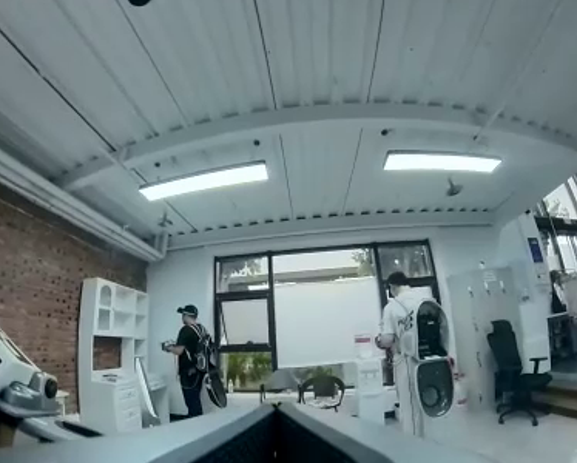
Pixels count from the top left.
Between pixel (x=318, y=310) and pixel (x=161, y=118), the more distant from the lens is pixel (x=318, y=310).
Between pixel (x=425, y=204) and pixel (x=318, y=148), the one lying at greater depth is pixel (x=425, y=204).
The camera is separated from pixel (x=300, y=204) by 10.2 feet.
